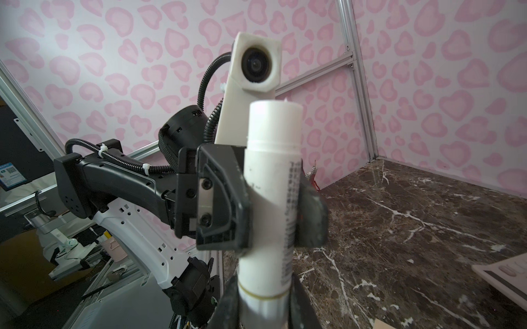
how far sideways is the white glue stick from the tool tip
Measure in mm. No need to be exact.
right: 6
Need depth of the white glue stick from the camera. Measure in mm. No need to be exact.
72
